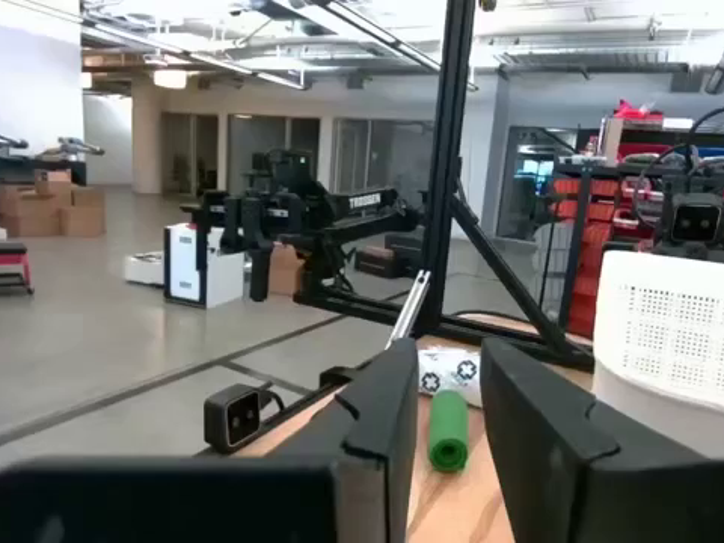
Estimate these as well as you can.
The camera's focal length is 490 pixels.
1. How far apart are point (205, 53) and point (557, 305) in real space, point to point (feet)?
15.1
2. How far apart are point (242, 438) and point (144, 202) in real space, point to point (feet)?
18.9
3. How far apart are point (414, 501) and point (24, 409) in real space, point to point (feet)?
8.0
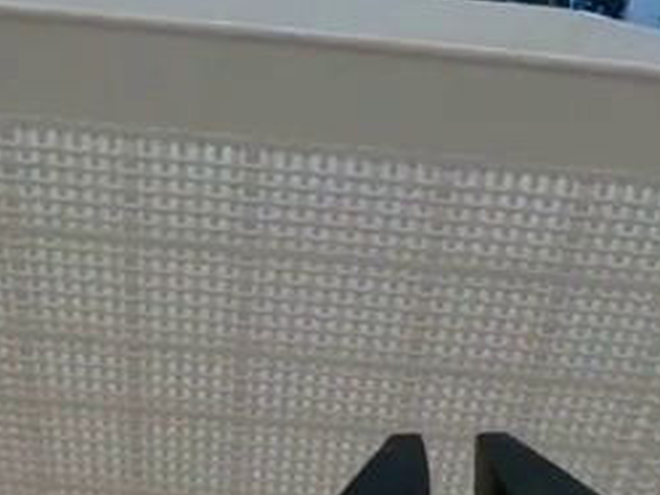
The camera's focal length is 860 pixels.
4. How far apart are point (11, 91) and point (428, 411) in real space, point to point (feet)?
0.3
5. How far apart are point (587, 348) and point (88, 154) in real space, point to point (feet)?
0.3
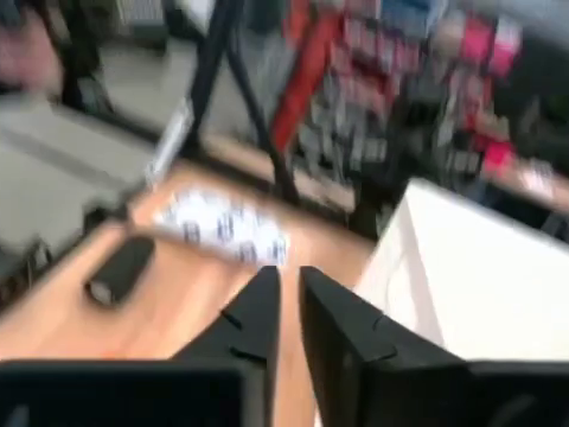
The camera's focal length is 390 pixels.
6. How far apart are point (385, 70) and point (126, 297) in real space, point to point (feet)?
6.7
7. How far apart are point (180, 173) and point (336, 45) in real space, point to point (feet)?
6.0
